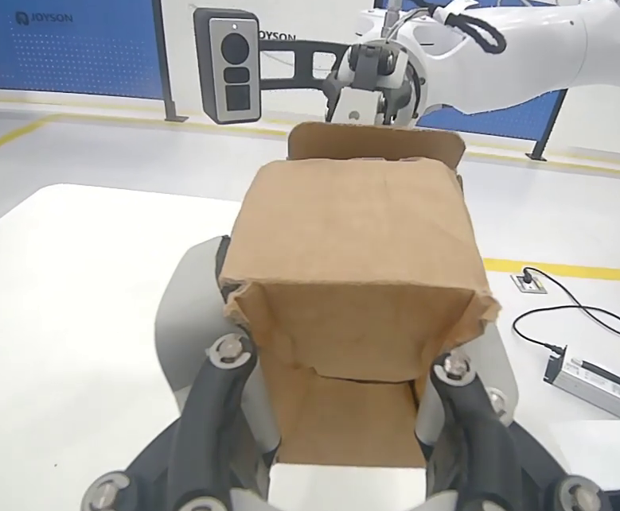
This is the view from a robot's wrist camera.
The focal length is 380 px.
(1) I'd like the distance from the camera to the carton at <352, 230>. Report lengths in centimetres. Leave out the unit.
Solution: 10.7
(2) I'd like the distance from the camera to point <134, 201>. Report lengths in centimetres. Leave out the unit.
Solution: 55.5
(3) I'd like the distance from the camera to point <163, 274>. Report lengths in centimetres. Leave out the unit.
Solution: 42.4
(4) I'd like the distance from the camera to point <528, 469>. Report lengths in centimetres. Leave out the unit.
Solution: 7.3
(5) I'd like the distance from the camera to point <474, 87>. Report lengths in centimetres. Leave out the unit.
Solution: 32.0
